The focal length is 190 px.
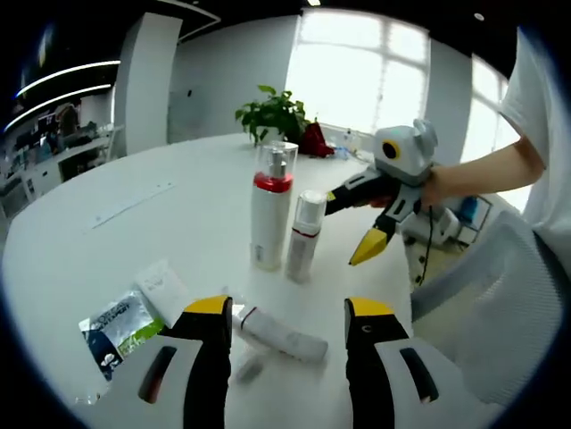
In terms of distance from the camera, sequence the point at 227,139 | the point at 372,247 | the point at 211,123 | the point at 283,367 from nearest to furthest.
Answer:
the point at 283,367, the point at 372,247, the point at 227,139, the point at 211,123

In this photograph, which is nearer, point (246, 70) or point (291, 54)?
point (291, 54)

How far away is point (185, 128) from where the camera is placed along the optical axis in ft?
9.247

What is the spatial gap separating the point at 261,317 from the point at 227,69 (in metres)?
3.176

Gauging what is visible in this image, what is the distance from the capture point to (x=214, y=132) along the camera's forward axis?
2.690 m

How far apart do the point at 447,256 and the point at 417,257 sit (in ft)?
2.435

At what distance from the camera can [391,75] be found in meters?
1.607

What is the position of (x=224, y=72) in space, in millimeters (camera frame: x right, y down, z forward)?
(-1001, -2158, 2202)

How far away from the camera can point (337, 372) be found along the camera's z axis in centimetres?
13.7

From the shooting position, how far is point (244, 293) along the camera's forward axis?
215 mm

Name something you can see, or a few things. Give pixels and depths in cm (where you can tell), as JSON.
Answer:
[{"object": "white packet", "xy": [161, 286], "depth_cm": 17.8}, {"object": "small clear-capped bottle", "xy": [305, 238]}, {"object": "white tube", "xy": [277, 332], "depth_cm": 15.1}, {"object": "green sachet", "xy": [120, 322]}, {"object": "tall white bottle", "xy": [270, 210], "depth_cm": 20.6}, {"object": "white table", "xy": [133, 223], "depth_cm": 28.1}]

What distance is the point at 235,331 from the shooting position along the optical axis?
0.169 metres

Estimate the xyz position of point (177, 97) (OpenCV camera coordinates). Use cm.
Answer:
(-210.5, -215.7, 259.9)

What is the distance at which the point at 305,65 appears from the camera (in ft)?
6.317

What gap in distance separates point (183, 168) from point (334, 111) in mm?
2116

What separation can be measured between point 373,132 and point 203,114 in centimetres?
260.2

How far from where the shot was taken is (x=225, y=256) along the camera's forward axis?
0.267 m

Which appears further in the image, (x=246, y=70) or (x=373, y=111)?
(x=246, y=70)
